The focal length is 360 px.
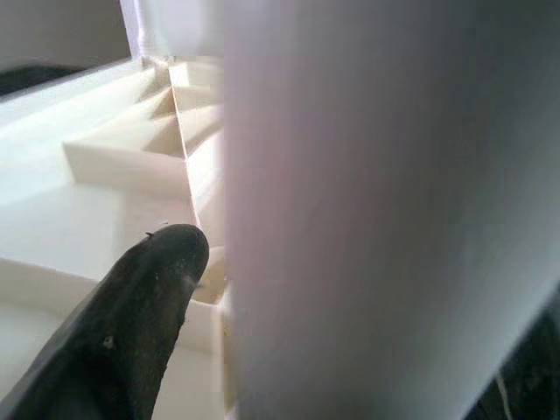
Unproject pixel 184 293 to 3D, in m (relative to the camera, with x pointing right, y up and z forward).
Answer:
(-0.020, -0.019, 0.075)

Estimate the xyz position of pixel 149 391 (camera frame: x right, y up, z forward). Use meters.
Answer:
(-0.024, -0.034, 0.064)

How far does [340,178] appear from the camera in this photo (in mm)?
49

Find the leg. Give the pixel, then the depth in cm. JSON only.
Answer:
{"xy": [376, 219], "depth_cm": 4.6}

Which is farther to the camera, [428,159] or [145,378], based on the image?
[145,378]

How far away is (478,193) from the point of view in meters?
0.044

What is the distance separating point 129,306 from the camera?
0.063m

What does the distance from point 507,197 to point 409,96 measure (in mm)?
18

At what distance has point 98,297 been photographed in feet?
0.220

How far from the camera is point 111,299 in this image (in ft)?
0.210

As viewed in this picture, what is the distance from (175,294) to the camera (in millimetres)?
72

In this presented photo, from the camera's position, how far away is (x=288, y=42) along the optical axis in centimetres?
8.0

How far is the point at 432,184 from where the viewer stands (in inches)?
1.69

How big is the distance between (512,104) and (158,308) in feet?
0.211

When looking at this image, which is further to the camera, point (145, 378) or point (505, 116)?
point (145, 378)

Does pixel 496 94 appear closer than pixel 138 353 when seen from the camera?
Yes
